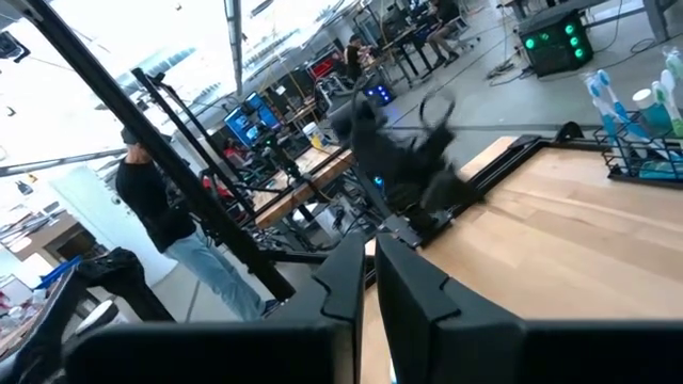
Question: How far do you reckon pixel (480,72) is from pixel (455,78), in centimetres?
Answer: 52.9 cm.

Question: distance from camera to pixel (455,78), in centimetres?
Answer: 541.3 cm.

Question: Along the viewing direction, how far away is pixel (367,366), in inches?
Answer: 24.6 in.

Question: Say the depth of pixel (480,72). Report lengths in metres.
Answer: 4.929 m.

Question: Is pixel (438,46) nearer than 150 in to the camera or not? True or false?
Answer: False.

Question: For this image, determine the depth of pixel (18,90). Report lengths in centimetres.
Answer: 341.5 cm.

